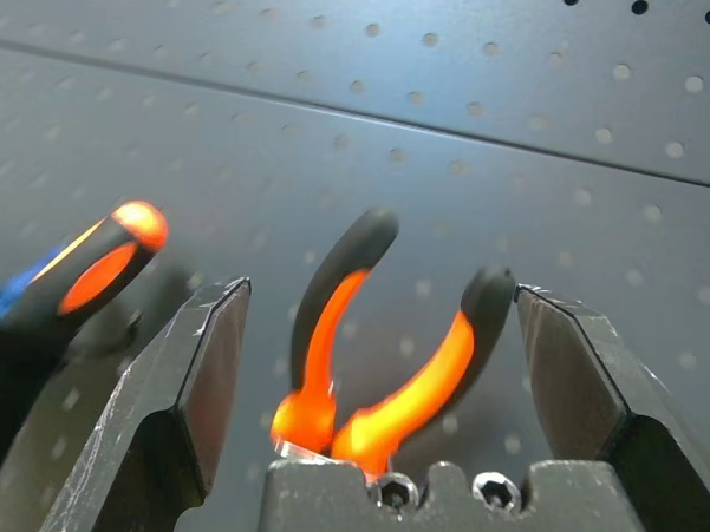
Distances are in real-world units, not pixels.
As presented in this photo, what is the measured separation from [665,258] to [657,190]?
26mm

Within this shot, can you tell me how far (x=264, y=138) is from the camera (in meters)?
0.218

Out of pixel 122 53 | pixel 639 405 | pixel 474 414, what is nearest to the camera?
pixel 639 405

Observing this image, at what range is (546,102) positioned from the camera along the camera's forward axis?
0.628 feet

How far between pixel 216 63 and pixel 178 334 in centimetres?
17.6

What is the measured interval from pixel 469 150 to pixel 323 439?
12.9cm

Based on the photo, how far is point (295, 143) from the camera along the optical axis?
214mm

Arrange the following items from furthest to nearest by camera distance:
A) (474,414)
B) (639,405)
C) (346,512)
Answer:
(474,414) → (639,405) → (346,512)

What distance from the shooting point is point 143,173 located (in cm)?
23.1

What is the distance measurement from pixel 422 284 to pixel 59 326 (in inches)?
5.59

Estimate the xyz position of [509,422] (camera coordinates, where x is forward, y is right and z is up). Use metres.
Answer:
(0.186, 0.061, -0.062)

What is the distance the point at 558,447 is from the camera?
0.099m

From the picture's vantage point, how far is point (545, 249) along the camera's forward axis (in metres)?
0.188

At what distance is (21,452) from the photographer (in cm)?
23.8

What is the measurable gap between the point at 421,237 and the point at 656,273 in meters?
0.090

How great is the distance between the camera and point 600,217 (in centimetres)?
18.4

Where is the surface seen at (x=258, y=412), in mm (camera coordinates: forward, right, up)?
(209, -44, -66)

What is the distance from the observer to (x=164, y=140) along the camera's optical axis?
0.752ft

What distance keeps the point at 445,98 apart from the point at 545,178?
5.4 centimetres

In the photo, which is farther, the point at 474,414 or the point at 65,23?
the point at 65,23

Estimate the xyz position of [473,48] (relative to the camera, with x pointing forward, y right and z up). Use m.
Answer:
(0.200, 0.050, 0.093)

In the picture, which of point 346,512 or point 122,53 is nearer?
point 346,512
